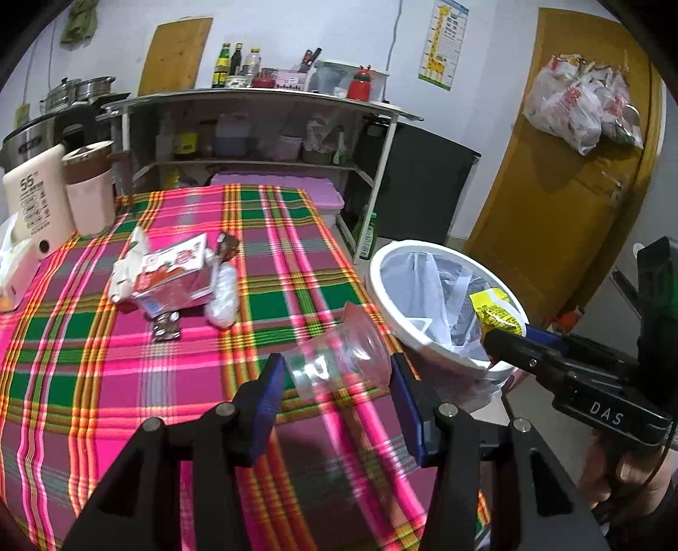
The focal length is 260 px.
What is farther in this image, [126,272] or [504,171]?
[504,171]

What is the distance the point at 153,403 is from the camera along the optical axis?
0.145 metres

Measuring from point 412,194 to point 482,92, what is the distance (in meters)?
0.876

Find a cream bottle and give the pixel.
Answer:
[36,204]

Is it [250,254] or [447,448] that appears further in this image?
[250,254]

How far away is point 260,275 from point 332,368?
18.3 centimetres

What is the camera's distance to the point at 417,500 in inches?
5.12

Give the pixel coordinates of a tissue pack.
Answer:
(15, 271)

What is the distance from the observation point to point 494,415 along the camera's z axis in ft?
2.395

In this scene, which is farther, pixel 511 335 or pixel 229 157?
pixel 229 157

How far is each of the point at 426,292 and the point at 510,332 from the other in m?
0.301

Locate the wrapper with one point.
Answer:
(496, 312)

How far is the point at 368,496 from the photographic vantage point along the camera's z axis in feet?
0.429

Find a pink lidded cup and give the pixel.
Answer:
(89,187)

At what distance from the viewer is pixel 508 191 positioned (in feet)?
3.987

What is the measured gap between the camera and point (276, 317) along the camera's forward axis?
23.6 cm

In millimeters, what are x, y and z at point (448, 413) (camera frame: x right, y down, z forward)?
(37, 40, 72)

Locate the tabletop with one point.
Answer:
[106, 382]

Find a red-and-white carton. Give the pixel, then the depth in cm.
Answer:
[174,271], 17.9 cm

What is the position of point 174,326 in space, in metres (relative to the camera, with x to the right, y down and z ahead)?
(-0.138, 0.030, 0.193)

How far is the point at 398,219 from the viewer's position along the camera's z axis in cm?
143.0

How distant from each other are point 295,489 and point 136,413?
12.5 centimetres

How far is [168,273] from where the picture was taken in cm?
18.0
